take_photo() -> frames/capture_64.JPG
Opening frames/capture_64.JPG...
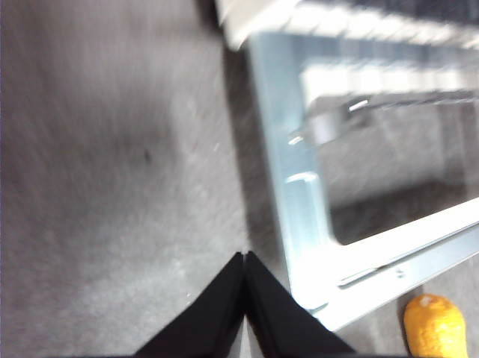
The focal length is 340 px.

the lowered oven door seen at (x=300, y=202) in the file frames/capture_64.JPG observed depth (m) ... 0.17
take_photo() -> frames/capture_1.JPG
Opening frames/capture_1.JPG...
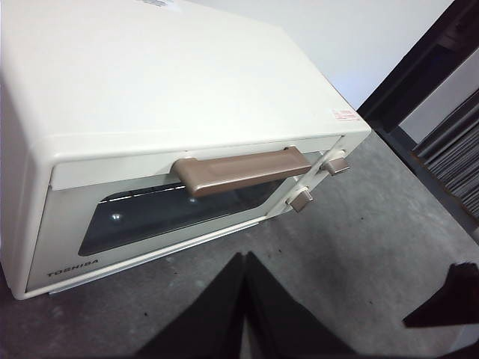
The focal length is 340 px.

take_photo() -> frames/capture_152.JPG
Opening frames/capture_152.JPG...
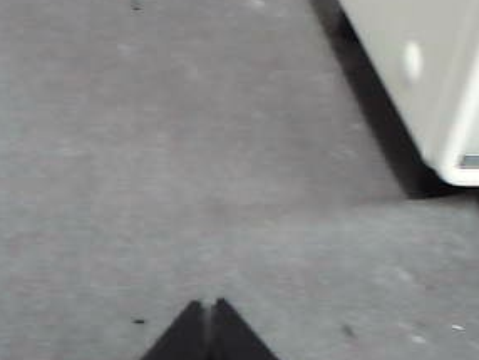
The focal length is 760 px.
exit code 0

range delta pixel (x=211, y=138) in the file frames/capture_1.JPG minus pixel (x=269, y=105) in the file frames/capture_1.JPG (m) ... -0.08
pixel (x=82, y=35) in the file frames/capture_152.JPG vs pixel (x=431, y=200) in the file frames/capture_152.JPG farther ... pixel (x=82, y=35) in the file frames/capture_152.JPG
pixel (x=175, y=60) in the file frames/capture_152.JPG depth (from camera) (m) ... 0.41
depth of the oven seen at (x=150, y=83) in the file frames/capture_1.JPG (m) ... 0.25
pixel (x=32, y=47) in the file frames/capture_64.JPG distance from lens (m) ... 0.15
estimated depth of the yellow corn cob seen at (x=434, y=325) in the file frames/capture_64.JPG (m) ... 0.26
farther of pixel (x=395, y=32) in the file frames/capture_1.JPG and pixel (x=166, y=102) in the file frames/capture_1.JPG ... pixel (x=395, y=32) in the file frames/capture_1.JPG
